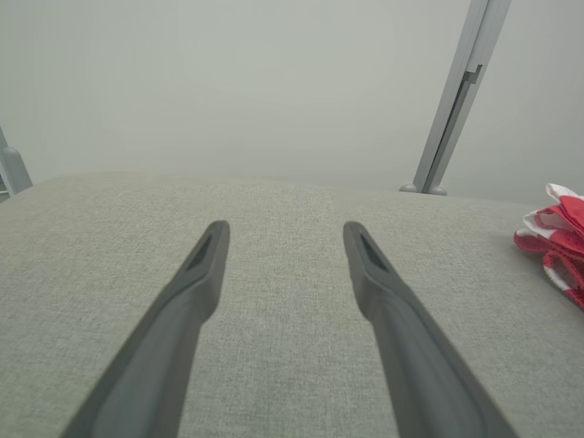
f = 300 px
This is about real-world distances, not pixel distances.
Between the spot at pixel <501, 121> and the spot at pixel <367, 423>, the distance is 26.5 inches.
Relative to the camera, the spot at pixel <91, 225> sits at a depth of 11.3 inches.
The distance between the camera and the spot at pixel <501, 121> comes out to 23.7 inches.
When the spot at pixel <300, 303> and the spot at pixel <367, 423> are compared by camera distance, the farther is the spot at pixel <300, 303>.
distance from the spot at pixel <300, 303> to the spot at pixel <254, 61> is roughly 20.3 inches
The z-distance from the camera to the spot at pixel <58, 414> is 5.9 inches.
